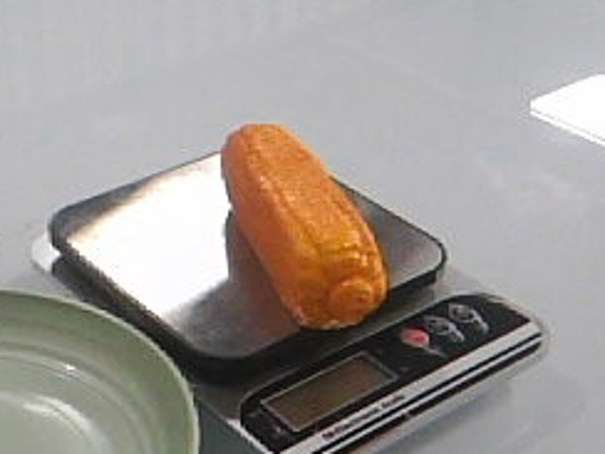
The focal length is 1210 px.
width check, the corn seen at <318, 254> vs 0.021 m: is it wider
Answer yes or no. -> yes
